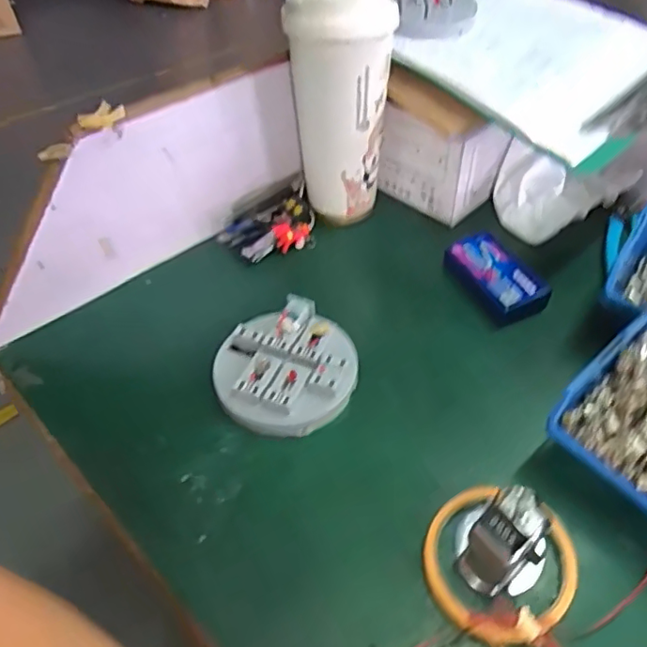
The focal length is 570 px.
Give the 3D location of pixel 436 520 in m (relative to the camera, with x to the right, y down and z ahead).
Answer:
(0.071, 0.124, 0.346)

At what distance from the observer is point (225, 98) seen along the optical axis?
0.47 meters

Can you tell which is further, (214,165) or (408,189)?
(408,189)

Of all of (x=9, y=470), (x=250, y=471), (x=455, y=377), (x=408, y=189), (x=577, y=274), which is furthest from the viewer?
(x=9, y=470)

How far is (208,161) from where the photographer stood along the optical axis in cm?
50.3

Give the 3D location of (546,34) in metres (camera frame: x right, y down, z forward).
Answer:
(0.205, -0.264, 0.512)

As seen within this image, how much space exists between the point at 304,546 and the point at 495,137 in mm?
407

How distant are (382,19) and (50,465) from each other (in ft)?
3.69

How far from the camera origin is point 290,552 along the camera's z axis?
0.35 meters

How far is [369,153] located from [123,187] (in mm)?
205

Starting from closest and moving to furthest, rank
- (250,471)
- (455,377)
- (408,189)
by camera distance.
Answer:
(250,471) → (455,377) → (408,189)

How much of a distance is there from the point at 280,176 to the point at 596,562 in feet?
1.39

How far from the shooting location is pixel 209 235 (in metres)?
0.55

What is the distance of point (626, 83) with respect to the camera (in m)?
0.47

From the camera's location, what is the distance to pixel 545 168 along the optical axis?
1.721 ft

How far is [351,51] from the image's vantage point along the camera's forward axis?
0.44m

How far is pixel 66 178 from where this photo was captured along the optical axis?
0.43m

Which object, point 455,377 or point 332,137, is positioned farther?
point 332,137

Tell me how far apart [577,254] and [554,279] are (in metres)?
0.04

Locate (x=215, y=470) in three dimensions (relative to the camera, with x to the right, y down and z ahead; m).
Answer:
(-0.071, 0.099, 0.386)

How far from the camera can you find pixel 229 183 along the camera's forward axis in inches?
20.94

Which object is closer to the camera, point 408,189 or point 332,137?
point 332,137

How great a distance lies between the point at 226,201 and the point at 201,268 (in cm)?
6.7
